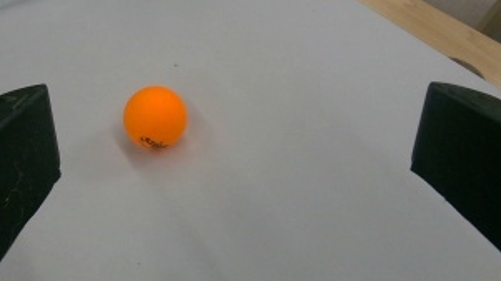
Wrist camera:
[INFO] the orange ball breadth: 3.8 cm.
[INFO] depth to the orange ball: 21.2 cm.
